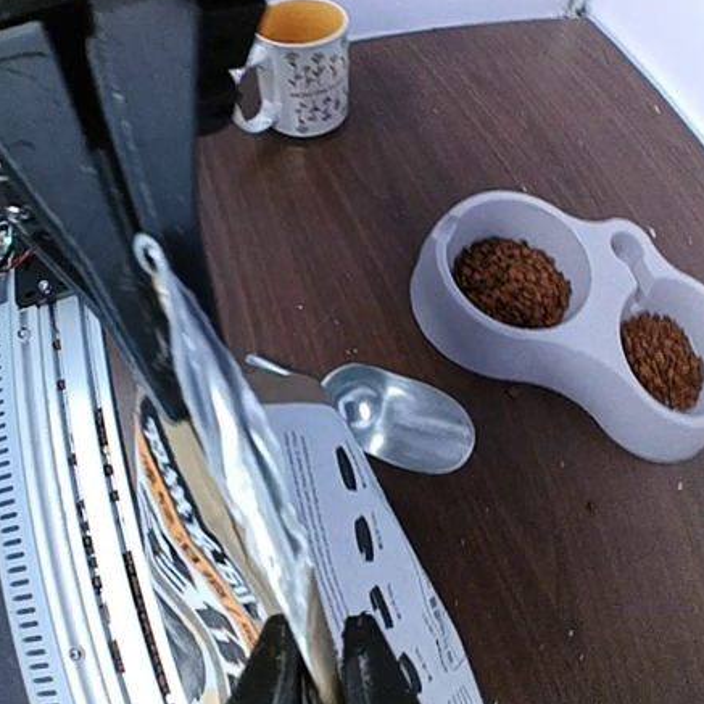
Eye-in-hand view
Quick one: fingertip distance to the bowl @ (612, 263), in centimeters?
40.6 centimeters.
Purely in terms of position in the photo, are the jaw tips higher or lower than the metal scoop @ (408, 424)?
Lower.
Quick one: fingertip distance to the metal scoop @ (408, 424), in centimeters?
26.8 centimeters.
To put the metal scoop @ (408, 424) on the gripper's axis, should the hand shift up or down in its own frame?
Down.
